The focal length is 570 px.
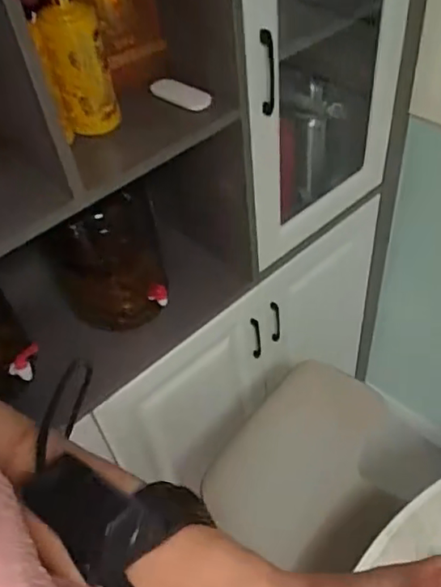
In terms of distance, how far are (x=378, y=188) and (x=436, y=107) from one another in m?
0.191

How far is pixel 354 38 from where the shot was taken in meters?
1.028

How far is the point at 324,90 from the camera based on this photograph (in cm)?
111.4

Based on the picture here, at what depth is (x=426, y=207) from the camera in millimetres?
1347

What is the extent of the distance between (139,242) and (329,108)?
484 millimetres

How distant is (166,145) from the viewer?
83.6cm

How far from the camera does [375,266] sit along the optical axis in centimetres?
129.7

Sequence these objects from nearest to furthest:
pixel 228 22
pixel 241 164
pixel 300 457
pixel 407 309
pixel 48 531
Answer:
pixel 48 531 < pixel 228 22 < pixel 241 164 < pixel 300 457 < pixel 407 309

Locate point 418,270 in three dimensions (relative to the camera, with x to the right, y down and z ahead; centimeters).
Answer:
(52.8, -5.7, 149.1)

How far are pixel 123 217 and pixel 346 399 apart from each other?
54.6cm

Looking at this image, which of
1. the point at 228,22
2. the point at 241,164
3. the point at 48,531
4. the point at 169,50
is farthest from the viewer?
the point at 241,164

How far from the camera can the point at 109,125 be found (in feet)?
2.733

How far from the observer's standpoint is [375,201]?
1.261 metres

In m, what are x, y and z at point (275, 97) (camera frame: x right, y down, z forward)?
(0.086, -0.288, 0.891)

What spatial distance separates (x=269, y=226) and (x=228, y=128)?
24.5 centimetres

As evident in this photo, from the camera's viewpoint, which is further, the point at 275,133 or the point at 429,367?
the point at 429,367

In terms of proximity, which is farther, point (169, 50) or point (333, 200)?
point (333, 200)

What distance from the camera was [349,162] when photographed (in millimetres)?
1210

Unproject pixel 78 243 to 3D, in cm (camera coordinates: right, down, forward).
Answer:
(-22.3, -7.5, 94.6)

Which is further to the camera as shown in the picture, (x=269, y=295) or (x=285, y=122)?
(x=269, y=295)

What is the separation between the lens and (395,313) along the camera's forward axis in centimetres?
159.7

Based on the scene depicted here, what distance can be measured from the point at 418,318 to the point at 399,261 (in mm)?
187
